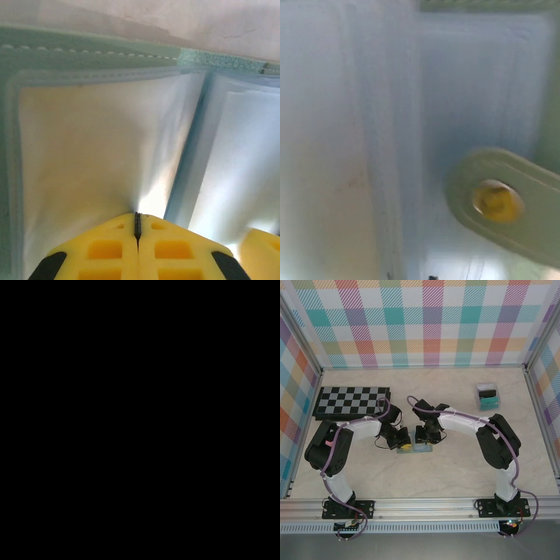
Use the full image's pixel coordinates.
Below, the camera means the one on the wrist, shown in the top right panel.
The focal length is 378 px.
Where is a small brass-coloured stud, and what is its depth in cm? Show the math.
Pixel: (494, 200)
Opposite edges: (474, 192), (520, 212)
Apparent size = sqrt((520 - 474)**2 + (212 - 192)**2) = 50 px
Physical size ~ 1.2 cm
Depth = focal length * physical size / apparent size = 378 * 1.2 / 50 = 9.1 cm
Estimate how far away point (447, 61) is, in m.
0.089
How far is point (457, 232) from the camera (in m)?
0.103
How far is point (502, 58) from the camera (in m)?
0.087
